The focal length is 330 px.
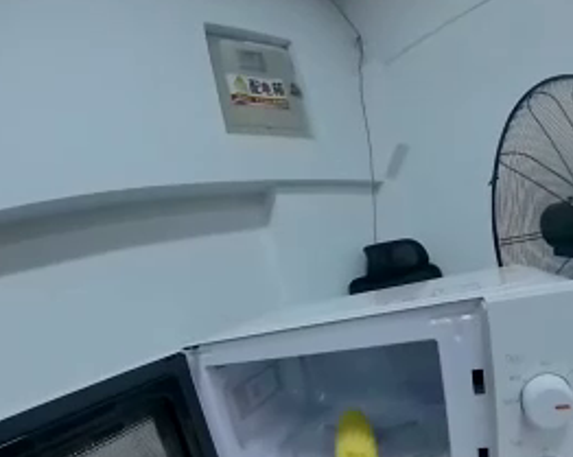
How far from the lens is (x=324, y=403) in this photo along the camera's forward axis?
1.872 feet

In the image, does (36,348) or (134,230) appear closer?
(36,348)

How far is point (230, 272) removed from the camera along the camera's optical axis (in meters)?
1.31

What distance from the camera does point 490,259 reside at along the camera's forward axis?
1.37 metres

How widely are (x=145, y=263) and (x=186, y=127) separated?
1.668ft

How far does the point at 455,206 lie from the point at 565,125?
802 millimetres

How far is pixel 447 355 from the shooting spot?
0.830ft

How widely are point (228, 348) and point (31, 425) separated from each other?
0.22 metres

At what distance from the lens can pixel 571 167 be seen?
2.443ft

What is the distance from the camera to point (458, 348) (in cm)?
24.9

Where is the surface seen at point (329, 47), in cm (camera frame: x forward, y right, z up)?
(181.6, 21.7, 99.6)

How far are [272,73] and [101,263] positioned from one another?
111.6cm

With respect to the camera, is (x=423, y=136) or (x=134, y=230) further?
(x=423, y=136)

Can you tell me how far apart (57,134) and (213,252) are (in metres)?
0.68

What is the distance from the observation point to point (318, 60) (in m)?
1.74

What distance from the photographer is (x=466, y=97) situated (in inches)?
57.15

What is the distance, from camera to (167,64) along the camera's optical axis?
1.26 m

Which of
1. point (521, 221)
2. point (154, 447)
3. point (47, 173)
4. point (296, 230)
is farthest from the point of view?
point (296, 230)

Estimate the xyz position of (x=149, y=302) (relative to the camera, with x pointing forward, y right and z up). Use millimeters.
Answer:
(1109, -486, -241)

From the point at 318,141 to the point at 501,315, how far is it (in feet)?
4.72

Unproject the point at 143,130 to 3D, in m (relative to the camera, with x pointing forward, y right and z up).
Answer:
(1.139, -0.482, 0.354)

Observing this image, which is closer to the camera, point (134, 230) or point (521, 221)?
point (521, 221)

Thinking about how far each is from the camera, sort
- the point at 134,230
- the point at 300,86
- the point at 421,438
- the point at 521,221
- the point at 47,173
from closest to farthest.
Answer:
the point at 421,438
the point at 521,221
the point at 47,173
the point at 134,230
the point at 300,86
